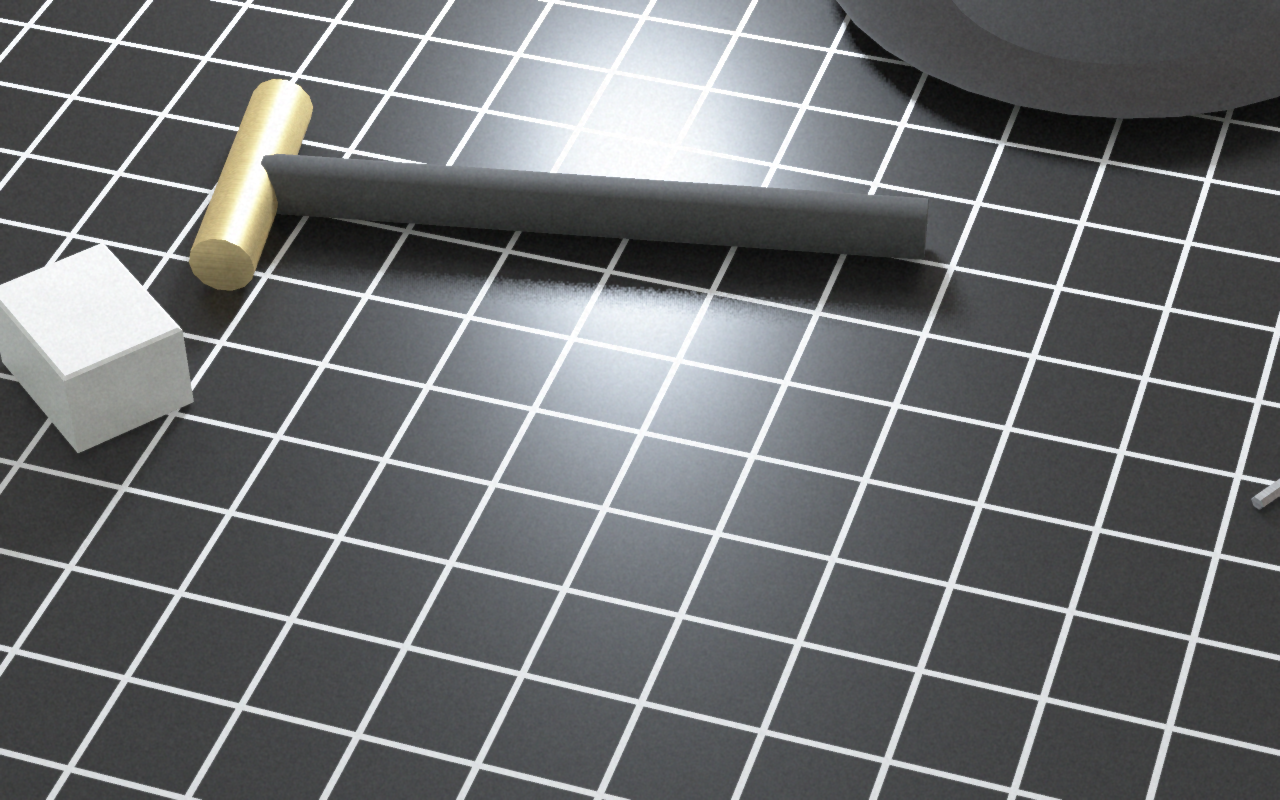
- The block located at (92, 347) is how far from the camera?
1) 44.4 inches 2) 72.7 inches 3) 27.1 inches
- 1
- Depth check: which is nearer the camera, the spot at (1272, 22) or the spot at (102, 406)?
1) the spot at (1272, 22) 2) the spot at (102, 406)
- 2
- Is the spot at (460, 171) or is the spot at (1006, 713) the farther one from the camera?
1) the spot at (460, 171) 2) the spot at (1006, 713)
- 1
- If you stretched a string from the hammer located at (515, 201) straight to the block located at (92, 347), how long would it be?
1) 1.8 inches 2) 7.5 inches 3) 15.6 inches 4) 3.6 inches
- 2
